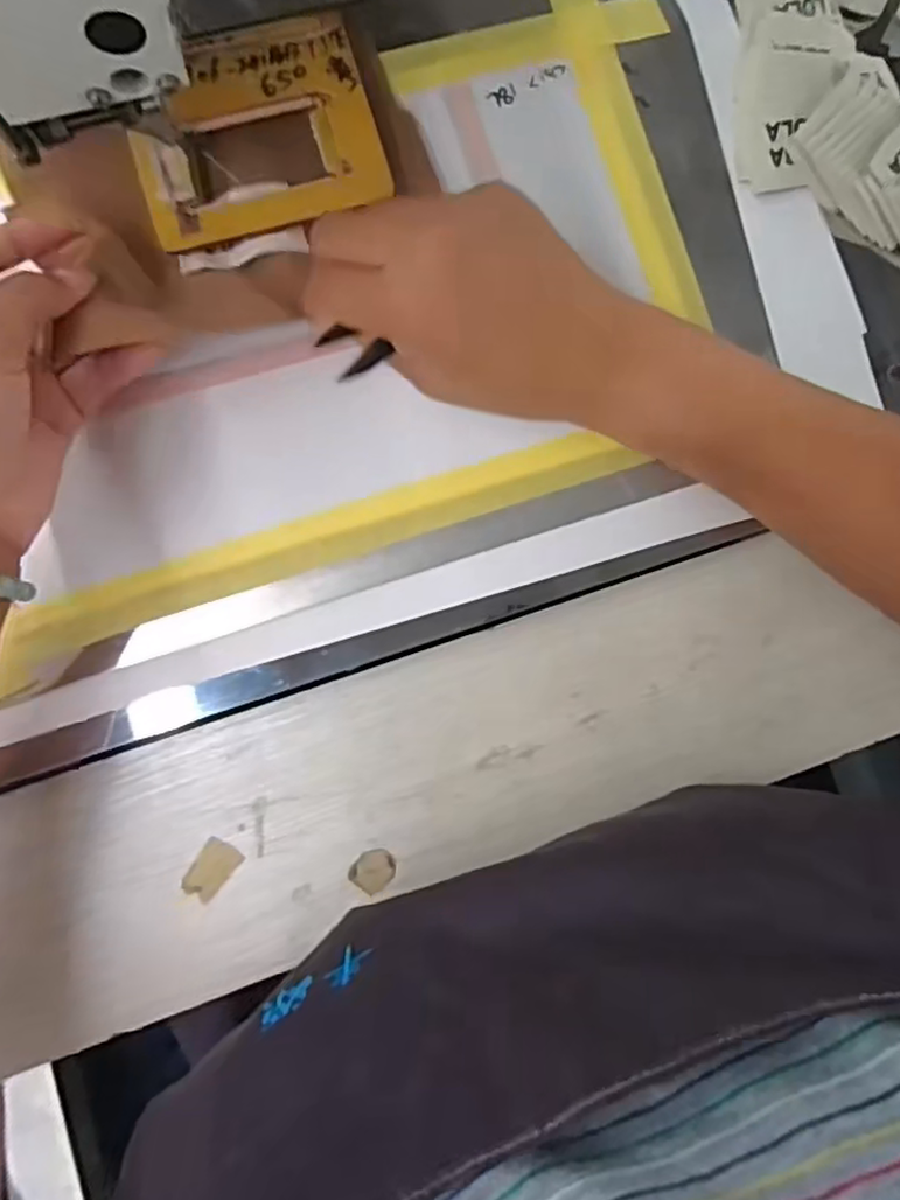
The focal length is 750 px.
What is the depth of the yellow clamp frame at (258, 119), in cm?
34.2
